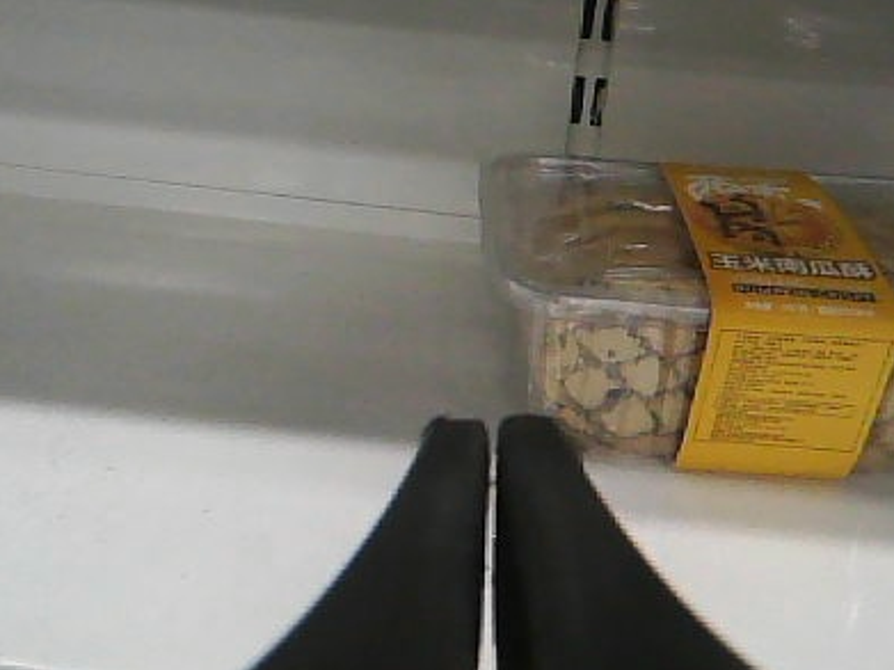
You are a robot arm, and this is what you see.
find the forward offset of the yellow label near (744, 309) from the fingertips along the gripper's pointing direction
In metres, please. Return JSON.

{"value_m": 0.283}

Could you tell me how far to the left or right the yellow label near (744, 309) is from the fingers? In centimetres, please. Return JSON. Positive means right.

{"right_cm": 9.9}

